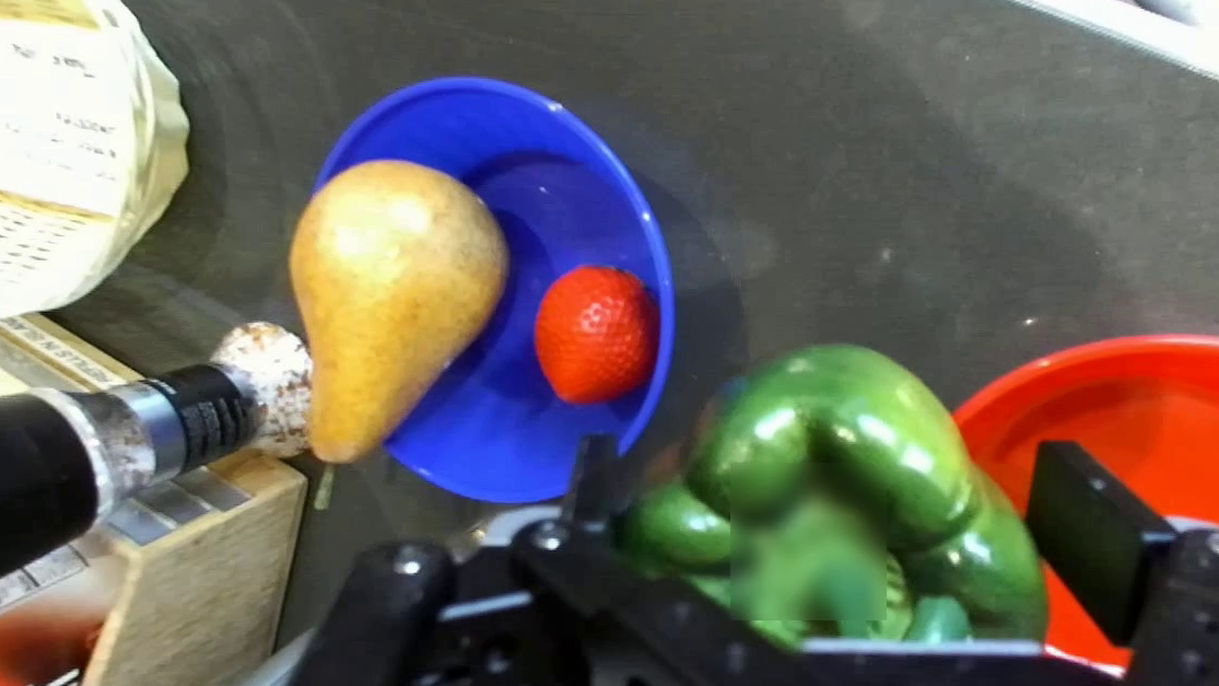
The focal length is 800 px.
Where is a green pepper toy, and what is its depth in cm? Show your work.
Pixel: (833, 520)
Edge pixels: (640, 500), (999, 491)
Size in pixels = sqrt((999 - 640)^2 + (500 - 491)^2) = 359 px
True size ≈ 6.4 cm
Depth = focal length * true size / size in pixels = 800 * 6.4 / 359 = 14.3 cm
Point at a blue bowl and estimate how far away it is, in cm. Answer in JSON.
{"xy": [488, 435], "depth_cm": 30.3}
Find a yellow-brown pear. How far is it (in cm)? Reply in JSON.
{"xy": [400, 260], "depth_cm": 24.1}
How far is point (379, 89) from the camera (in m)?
0.301
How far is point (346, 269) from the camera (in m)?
0.240
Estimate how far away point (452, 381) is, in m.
0.312
